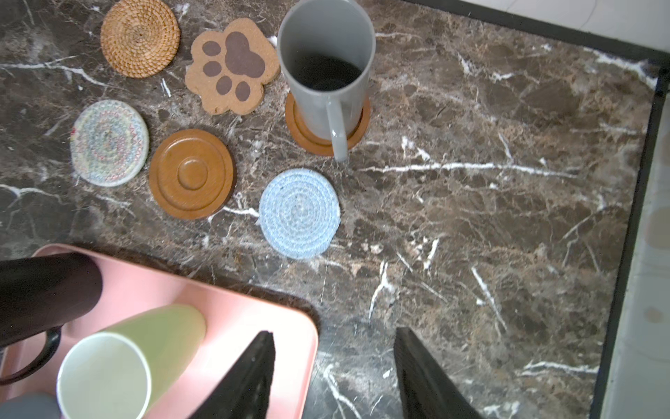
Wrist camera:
Along the approach direction, how far is the pink tray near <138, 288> past the fingertips?
(A) 10 centimeters
(B) 3 centimeters
(C) 6 centimeters
(D) 17 centimeters
D
Along the approach direction, how far is the coiled rattan round near <140, 28> past the fingertips?
(A) 19 centimeters
(B) 54 centimeters
(C) 92 centimeters
(D) 32 centimeters
D
Along the approach direction, how far is the light green cup past the fingertips?
(A) 4 centimeters
(B) 8 centimeters
(C) 38 centimeters
(D) 18 centimeters
B
Along the approach direction, how far is the paw-shaped coaster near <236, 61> past the fingertips?
(A) 30 centimeters
(B) 170 centimeters
(C) 53 centimeters
(D) 95 centimeters
A
Which way must you shift to be aligned with the light green cup: left or right?
(A) right
(B) left
B
is the gripper right of the pink tray
(A) No
(B) Yes
B
how far to strafe and how far to raise or lower to aim at the paw-shaped coaster
(A) 13 centimeters to the left, 11 centimeters up
(B) 13 centimeters to the left, 11 centimeters down
(C) 13 centimeters to the right, 11 centimeters down
(D) 13 centimeters to the right, 11 centimeters up
A
To have my jaws aim straight at the coiled rattan round near <140, 28>, which way in my camera view: up or down?
(A) down
(B) up
B
